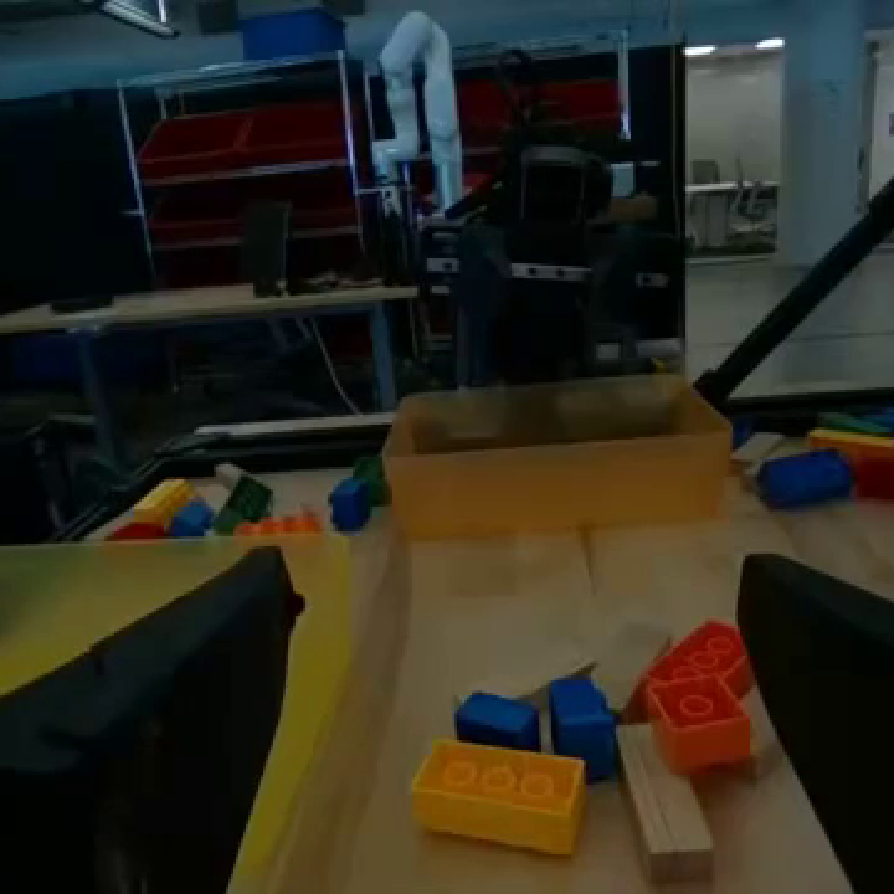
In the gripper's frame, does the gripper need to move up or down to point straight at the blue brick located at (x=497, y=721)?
down
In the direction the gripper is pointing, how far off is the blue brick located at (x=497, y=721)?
about 0.187 m
